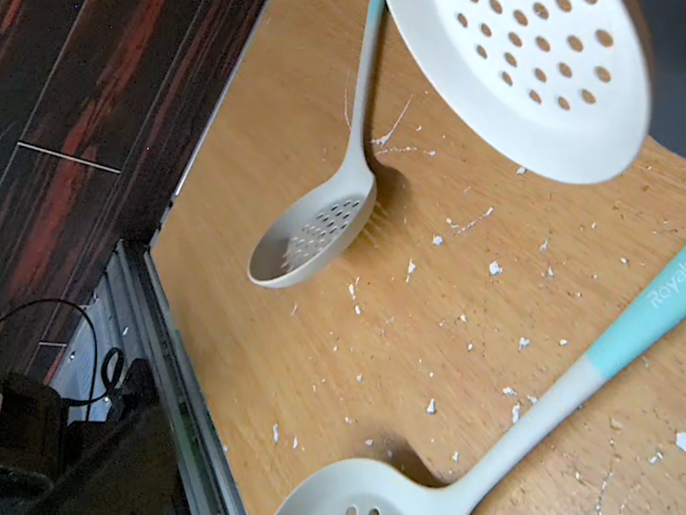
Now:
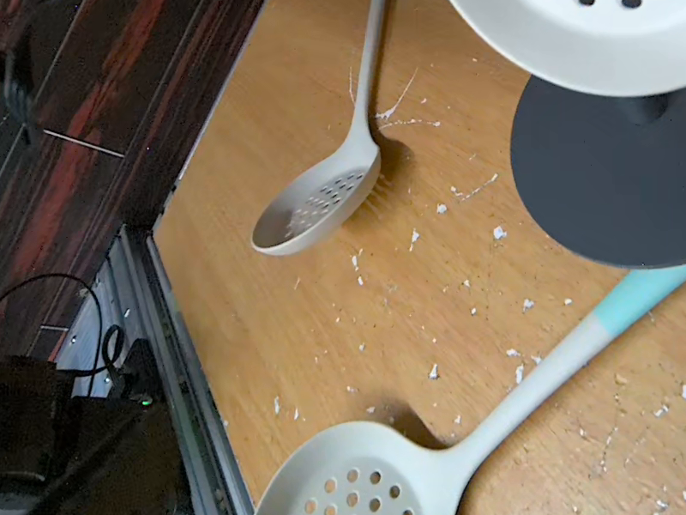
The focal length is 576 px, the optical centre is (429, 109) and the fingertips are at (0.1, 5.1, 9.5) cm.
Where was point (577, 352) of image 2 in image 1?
[572, 392]
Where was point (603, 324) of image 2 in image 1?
[597, 365]
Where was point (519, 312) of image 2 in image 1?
[515, 350]
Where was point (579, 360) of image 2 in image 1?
[574, 400]
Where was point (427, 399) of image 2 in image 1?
[425, 435]
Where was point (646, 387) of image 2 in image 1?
[641, 433]
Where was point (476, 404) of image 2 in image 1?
[473, 442]
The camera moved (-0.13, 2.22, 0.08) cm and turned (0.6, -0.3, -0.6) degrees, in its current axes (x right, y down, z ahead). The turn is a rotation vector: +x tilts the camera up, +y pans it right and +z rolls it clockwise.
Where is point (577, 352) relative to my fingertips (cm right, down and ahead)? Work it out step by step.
Same point in image 1: (572, 392)
Lens distortion: small
Without the rotation = (572, 392) rotated by (-0.6, 0.3, 0.6) degrees = (573, 401)
Parallax in y = 401 - 352 = 49 px
Pixels from centre = 401 - 109 = 292 px
Depth = (focal length * move down - pixels from centre * move ahead) / parallax = (576 * 2.22 - 292 * 0.08) / 49 = (1278.72 - 23.36) / 49 = 1255.36 / 49 = 25.6 cm
Right of the camera ~ 6.6 cm
Down from the camera ~ 10.1 cm
From the fingertips = (right, down, depth) - fingertips = (6.6, 10.1, 25.6) - (0.1, 5.1, 9.5) = (6.5, 5.0, 16.1) cm
Between the fingers? no
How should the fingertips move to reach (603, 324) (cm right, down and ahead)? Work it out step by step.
Same point in image 1: (597, 365)
Lens distortion: small
Without the rotation = (597, 365) rotated by (-0.6, 0.3, 0.6) degrees = (598, 374)
Parallax in y = 374 - 324 = 50 px
Pixels from centre = 374 - 109 = 265 px
Depth = (focal length * move down - pixels from centre * move ahead) / parallax = (576 * 2.22 - 265 * 0.08) / 50 = (1278.72 - 21.2) / 50 = 1257.52 / 50 = 25.2 cm
Right of the camera ~ 7.6 cm
Down from the camera ~ 8.8 cm
From the fingertips = (right, down, depth) - fingertips = (7.6, 8.8, 25.2) - (0.1, 5.1, 9.5) = (7.5, 3.7, 15.7) cm
Between the fingers? no
